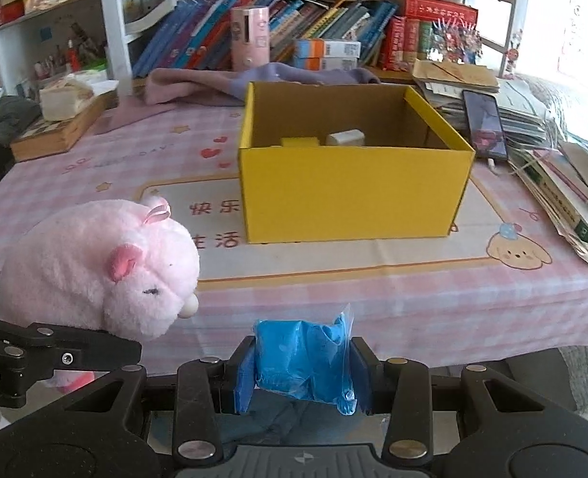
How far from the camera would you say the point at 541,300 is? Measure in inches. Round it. 14 in
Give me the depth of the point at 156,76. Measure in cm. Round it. 68 cm
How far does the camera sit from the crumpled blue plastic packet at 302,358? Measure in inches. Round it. 5 in
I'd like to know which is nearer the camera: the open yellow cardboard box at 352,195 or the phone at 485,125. the open yellow cardboard box
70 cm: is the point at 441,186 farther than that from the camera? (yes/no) no
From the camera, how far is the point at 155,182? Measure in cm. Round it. 49 cm
